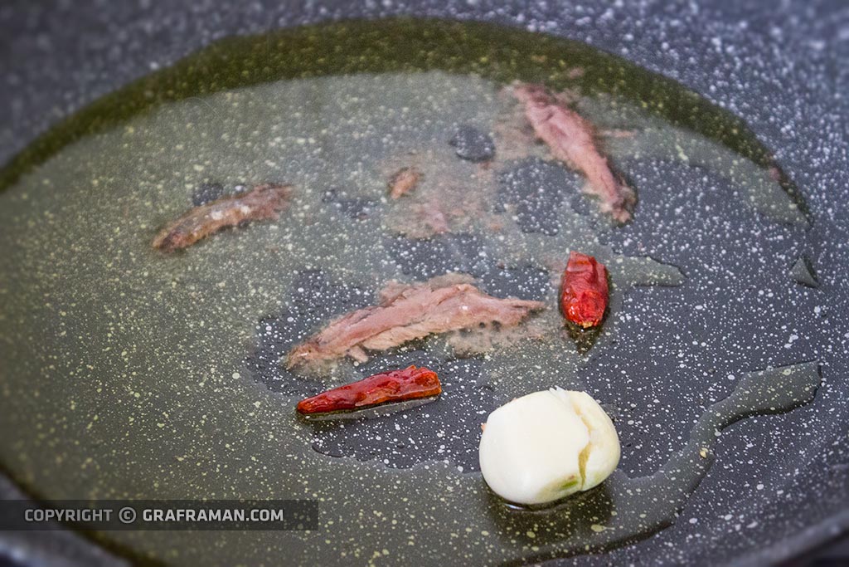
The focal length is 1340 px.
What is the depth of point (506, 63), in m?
0.279
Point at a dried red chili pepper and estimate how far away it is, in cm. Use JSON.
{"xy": [375, 391], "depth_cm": 22.4}
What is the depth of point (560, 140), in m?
0.264
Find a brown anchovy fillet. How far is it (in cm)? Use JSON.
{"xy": [411, 320], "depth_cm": 23.6}
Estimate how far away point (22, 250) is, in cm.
24.0
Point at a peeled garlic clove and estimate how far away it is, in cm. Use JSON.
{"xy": [547, 447], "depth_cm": 20.7}
